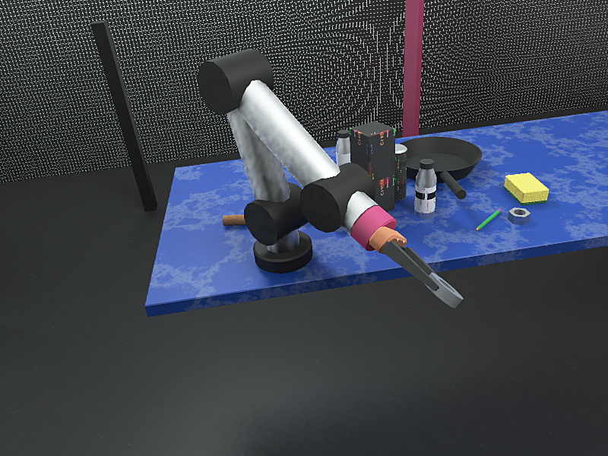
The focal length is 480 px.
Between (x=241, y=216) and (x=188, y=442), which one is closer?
(x=241, y=216)

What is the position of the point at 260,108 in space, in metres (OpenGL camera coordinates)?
(-0.076, 0.209, -0.846)

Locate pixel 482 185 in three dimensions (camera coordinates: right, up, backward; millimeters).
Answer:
(454, 109, -1232)

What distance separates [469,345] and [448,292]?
1.238 meters

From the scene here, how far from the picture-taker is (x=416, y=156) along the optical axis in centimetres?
140.9

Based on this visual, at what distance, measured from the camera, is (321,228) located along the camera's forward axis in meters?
0.865

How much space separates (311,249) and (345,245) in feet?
0.288

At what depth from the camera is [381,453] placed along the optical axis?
1.502 metres

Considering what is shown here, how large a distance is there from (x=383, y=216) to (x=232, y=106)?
326 mm

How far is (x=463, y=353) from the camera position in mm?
1817

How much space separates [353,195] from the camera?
2.726 feet

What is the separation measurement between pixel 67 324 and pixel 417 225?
1.743m

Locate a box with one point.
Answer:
(376, 158)

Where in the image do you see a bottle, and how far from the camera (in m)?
(425, 190), 1.077 m

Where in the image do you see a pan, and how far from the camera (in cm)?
(444,159), 137.0 cm

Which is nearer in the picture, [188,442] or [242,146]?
[242,146]

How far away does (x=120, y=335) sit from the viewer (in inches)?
81.32

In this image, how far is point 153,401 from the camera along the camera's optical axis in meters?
1.749

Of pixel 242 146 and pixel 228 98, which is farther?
pixel 242 146

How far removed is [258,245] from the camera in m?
1.013
